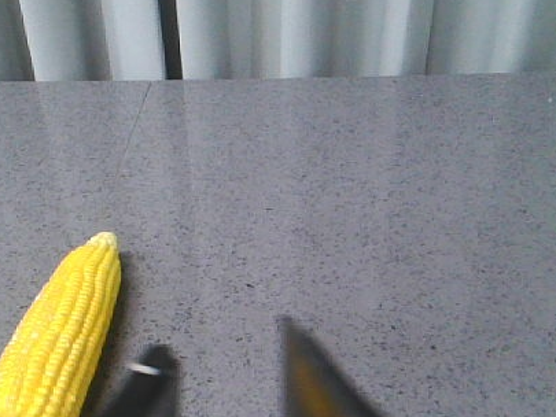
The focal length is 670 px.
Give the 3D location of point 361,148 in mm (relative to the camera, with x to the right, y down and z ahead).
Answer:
(76, -55, 628)

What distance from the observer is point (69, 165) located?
23.74 inches

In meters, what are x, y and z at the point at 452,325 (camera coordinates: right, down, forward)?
(0.109, 0.074, 0.440)

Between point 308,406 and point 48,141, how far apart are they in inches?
23.41

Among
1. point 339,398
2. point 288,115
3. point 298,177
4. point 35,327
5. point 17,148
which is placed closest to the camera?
point 339,398

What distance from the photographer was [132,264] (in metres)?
0.49

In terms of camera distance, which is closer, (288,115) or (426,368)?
(426,368)

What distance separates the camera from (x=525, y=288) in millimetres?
469

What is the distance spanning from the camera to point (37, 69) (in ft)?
2.52

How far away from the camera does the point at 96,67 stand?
2.606ft

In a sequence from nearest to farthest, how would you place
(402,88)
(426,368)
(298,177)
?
(426,368), (298,177), (402,88)

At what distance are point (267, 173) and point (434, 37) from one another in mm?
304

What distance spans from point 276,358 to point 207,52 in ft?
1.48

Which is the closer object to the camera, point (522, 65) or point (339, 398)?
point (339, 398)

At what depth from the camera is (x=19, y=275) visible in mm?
473

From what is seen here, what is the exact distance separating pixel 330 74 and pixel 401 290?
0.39m

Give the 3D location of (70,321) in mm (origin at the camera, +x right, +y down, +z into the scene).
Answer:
(-117, 64, 373)

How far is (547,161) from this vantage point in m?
0.61

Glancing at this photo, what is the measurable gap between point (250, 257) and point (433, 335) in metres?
0.14

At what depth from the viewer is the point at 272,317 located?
44.2cm

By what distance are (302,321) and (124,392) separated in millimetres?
349

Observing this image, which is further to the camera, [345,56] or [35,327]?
[345,56]

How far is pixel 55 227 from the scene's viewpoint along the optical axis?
0.52 m
